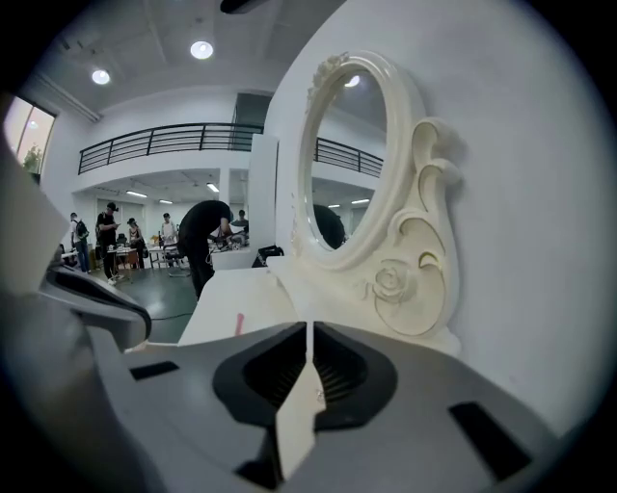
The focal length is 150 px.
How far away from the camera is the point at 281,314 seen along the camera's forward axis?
40.9 cm

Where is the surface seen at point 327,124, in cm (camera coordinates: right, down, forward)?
(6.1, -44.1, 42.2)

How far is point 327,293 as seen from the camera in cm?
36.8

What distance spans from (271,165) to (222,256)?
3.185 feet

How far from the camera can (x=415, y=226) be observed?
0.545ft

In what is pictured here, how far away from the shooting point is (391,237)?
0.664 feet

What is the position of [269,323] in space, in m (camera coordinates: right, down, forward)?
(-0.111, 0.203, 0.365)

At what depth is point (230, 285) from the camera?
22.79 inches

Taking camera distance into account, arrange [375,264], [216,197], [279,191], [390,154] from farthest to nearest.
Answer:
[216,197] > [279,191] > [375,264] > [390,154]

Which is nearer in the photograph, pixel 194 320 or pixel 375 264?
pixel 375 264

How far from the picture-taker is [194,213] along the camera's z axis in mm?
1289

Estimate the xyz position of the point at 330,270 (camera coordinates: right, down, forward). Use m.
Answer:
(0.052, 0.056, 0.375)

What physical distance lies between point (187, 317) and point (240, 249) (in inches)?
40.11

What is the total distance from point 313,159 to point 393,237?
500 mm

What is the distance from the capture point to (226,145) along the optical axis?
9.016 feet

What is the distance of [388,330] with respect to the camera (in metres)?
0.205

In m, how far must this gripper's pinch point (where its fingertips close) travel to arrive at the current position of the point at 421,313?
0.170

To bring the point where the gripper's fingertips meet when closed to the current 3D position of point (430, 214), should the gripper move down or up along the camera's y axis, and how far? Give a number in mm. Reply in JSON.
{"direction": "up", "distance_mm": 96}

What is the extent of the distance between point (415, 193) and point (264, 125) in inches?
154.62

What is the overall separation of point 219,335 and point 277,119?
2.029 meters

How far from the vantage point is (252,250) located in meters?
1.310

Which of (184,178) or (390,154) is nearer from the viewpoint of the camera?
(390,154)

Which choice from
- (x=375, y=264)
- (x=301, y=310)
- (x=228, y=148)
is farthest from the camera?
(x=228, y=148)

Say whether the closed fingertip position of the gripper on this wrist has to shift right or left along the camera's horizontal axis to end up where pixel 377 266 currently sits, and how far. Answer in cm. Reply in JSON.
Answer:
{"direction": "right", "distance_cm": 12.0}

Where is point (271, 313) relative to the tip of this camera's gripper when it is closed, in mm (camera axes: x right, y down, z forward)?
(-110, 143, 304)

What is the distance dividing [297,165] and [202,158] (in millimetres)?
3517

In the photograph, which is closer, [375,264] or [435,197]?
[435,197]
